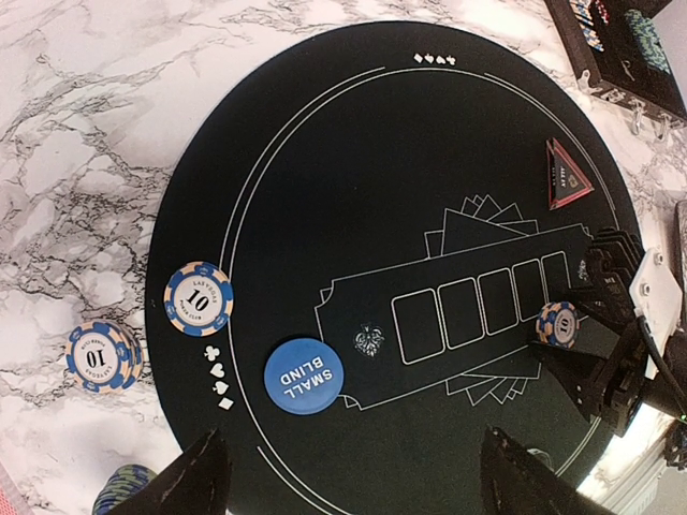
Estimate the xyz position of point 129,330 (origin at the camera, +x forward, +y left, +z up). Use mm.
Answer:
(190, 134, -40)

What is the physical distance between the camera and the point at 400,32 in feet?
0.85

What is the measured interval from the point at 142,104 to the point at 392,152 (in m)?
0.18

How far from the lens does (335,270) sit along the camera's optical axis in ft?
0.74

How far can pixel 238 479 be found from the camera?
0.649 feet

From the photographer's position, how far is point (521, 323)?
265mm

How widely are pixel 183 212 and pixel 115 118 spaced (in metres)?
0.09

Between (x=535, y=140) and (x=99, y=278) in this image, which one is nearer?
(x=99, y=278)

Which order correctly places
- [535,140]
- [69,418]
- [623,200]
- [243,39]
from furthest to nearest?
[623,200]
[535,140]
[243,39]
[69,418]

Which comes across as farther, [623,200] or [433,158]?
[623,200]

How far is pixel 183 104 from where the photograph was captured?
20.9 cm

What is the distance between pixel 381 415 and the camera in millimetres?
227

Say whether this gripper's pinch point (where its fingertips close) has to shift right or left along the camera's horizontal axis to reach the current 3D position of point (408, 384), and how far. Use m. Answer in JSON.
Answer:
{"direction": "right", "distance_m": 0.038}

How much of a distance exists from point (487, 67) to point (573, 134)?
0.381 ft

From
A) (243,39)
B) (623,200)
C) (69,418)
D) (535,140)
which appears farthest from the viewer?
(623,200)

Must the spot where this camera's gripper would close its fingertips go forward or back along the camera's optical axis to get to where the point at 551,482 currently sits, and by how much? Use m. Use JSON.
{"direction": "back", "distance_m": 0.033}

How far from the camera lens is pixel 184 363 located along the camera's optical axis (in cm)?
19.6

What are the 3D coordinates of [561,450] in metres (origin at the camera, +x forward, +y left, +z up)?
(0.272, -0.201, -0.175)

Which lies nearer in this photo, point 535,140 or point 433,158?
point 433,158

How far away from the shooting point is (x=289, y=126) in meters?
0.23

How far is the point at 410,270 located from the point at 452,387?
90 mm

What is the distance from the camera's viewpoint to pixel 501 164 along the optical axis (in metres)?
0.27

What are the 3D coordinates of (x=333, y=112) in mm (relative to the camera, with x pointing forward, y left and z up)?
(235, 12, 105)

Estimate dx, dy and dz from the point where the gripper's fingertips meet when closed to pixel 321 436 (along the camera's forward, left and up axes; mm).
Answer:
(122, 20, -57)

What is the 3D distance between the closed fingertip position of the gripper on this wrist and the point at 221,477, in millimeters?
38

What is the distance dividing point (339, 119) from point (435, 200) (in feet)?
0.29

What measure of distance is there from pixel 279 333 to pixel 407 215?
0.376 feet
